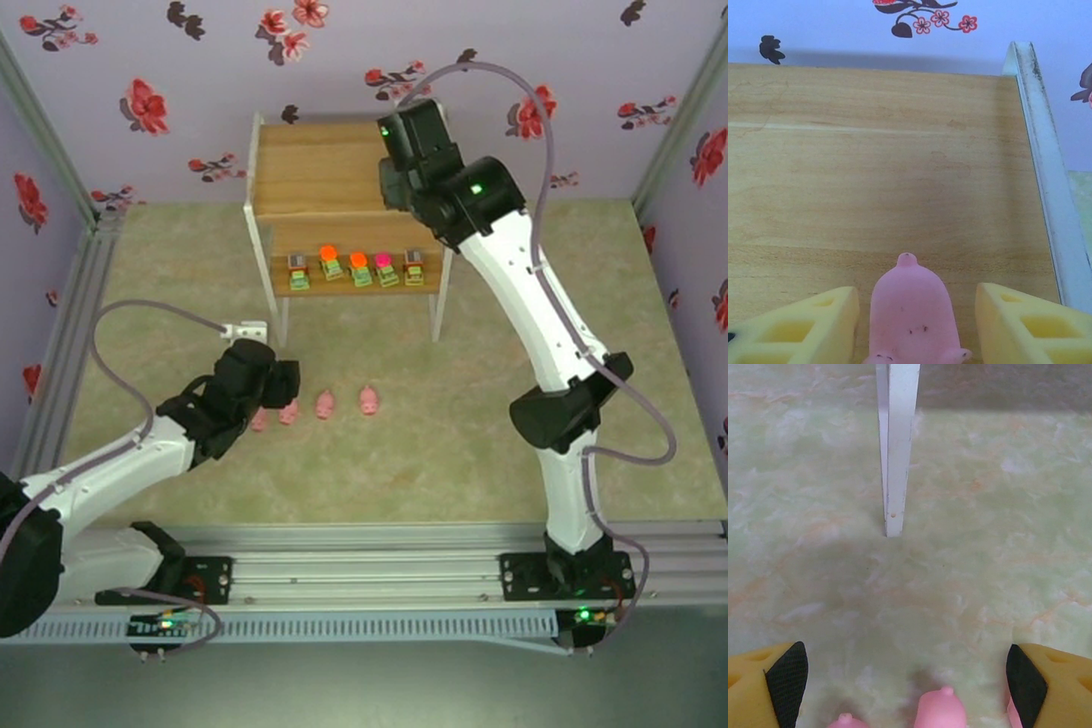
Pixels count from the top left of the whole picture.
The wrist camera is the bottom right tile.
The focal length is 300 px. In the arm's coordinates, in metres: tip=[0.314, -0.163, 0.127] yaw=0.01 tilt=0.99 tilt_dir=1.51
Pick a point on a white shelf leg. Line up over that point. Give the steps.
White shelf leg: at (895, 447)
Going straight down, the gripper lands at: (890, 670)
Error right in the image ≈ -0.007 m
Error up in the image ≈ 0.095 m
Image right, in the arm's axes = (cos(yaw), sin(yaw)) = (cos(0.01), sin(0.01)) = (1.000, 0.010)
Image up, in the arm's axes = (-sin(yaw), cos(yaw)) = (-0.010, 1.000)
Move = error right * image right + error up * image up = -0.007 * (1.000, 0.010) + 0.095 * (-0.010, 1.000) = (-0.008, 0.095) m
New position = tip + move = (0.314, -0.163) + (-0.008, 0.095) = (0.306, -0.068) m
Distance to move = sqrt((-0.008)^2 + 0.095^2) = 0.095 m
Lined up to begin with (within 0.02 m)? 0.095 >= 0.02, so no
